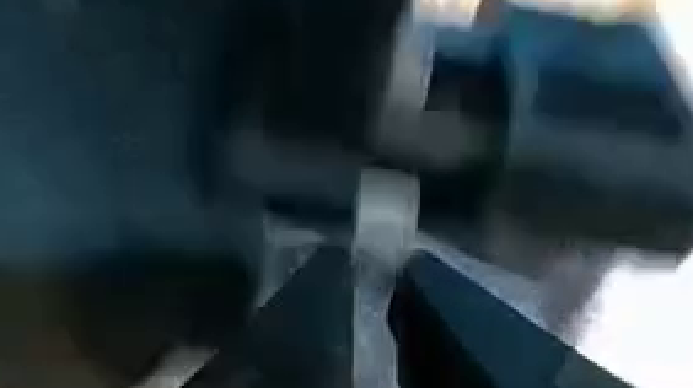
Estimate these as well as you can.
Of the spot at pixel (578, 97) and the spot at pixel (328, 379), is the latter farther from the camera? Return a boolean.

False

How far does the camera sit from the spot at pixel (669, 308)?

Looks like 23.8 centimeters.

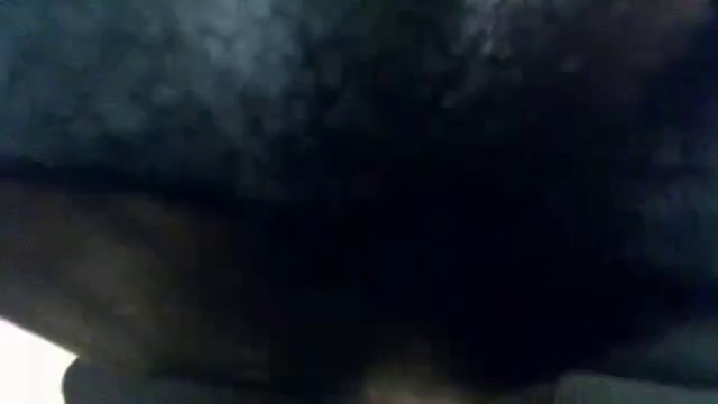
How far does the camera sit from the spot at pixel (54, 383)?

Looks like 17.3 centimeters.

